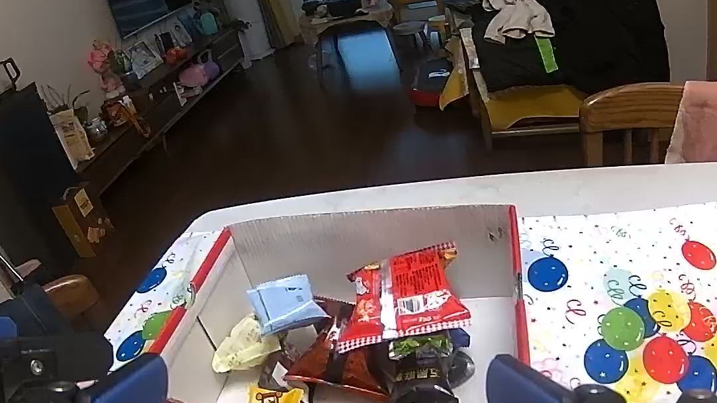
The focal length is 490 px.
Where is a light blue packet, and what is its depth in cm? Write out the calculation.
Position in the image: (283, 310)
Edge pixels: (256, 314), (313, 295)
Span in pixels = √((313 − 256)² + (314 − 295)²) = 60 px
Actual span ≈ 5.3 cm
Depth = focal length × actual span / span in pixels = 490 × 5.3 / 60 = 43.3 cm
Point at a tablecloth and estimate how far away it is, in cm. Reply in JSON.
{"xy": [658, 321], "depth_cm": 37.5}
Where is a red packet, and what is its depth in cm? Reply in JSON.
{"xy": [406, 294], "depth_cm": 37.8}
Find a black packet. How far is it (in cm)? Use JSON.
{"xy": [423, 383], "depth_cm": 35.2}
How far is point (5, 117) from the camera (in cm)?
187.8
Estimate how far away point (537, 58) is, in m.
1.679
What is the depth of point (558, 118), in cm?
187.8
